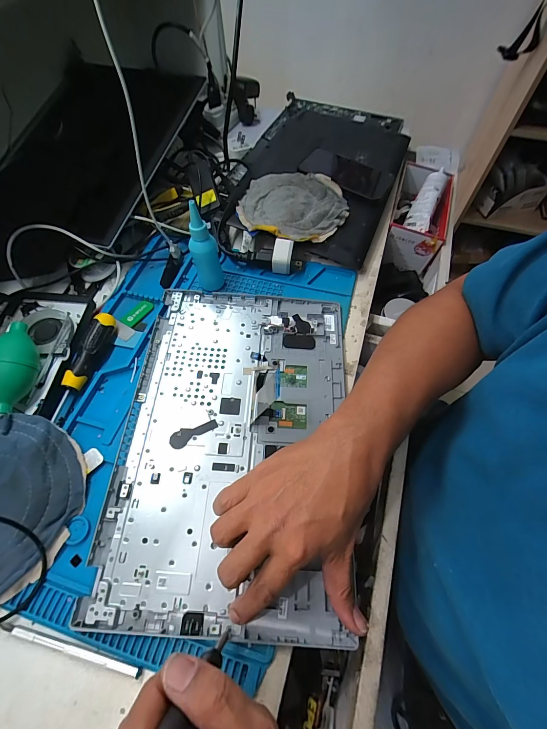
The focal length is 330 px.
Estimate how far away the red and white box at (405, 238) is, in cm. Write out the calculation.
Edge pixels: (434, 171), (407, 271)
Real size ≈ 18.8 cm
Apparent size = √((434 - 407)² + (271 - 171)²) = 104 px
Distance = focal length · real size / apparent size = 330 · 18.8 / 104 = 59.7 cm
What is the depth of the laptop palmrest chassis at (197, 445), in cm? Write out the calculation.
Edge pixels: (213, 293), (213, 639)
Real size ≈ 37.8 cm
Apparent size = 639 - 293 = 346 px
Distance = focal length · real size / apparent size = 330 · 37.8 / 346 = 36.1 cm
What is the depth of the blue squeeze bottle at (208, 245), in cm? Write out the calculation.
Edge pixels: (190, 200), (216, 291)
Real size ≈ 12.3 cm
Apparent size = √((216 - 190)² + (291 - 200)²) = 95 px
Distance = focal length · real size / apparent size = 330 · 12.3 / 95 = 42.7 cm
